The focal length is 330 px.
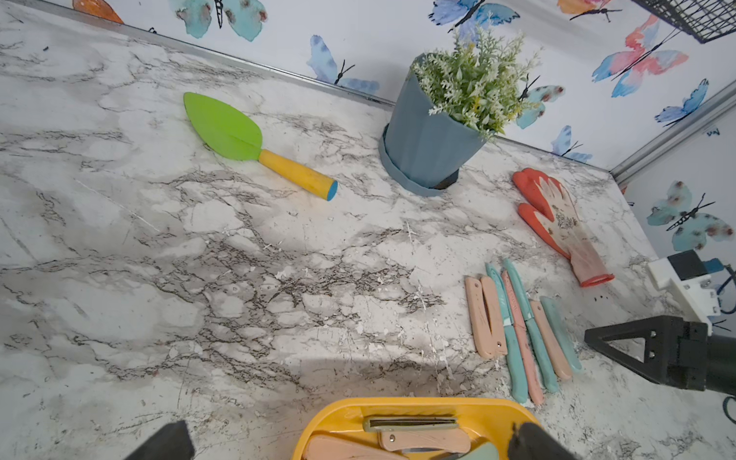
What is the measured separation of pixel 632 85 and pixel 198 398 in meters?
0.87

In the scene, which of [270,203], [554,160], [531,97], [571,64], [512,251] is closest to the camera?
[270,203]

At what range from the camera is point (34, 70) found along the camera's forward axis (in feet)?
1.12

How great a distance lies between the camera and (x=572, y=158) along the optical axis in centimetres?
82.4

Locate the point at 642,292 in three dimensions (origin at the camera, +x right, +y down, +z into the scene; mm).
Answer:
(497, 109, 632)

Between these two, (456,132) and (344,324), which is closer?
(344,324)

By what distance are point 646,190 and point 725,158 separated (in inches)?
5.16

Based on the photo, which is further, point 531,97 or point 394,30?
point 531,97

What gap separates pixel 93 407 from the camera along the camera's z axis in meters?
0.23

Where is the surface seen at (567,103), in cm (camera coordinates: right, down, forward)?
(39.0, -23.2, 69.8)

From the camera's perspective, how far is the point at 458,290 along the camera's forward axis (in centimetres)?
44.2

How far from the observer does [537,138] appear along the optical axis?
0.76 meters

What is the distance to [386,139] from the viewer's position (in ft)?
1.60

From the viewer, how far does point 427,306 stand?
40.8 centimetres

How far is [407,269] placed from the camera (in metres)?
0.42

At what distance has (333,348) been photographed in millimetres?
330

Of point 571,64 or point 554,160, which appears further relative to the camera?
point 554,160

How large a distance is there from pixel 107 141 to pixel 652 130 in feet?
3.37

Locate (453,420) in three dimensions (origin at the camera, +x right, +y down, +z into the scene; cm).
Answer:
(8.2, 17.3, 31.5)

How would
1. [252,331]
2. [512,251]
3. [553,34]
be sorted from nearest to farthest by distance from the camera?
[252,331]
[512,251]
[553,34]

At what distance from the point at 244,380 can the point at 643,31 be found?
78.1 cm

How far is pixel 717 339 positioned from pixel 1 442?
2.037 ft

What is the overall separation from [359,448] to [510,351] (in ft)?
0.77
